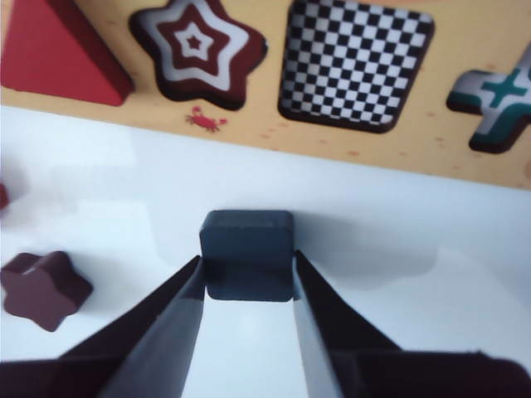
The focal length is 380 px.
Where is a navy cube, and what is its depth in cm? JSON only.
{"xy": [247, 254], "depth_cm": 12.3}
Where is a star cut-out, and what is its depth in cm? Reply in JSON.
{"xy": [198, 51], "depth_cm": 10.5}
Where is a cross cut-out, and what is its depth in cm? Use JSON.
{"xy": [491, 97], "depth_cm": 10.4}
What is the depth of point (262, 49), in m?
0.101
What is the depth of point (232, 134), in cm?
11.9
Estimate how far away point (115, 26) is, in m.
0.098
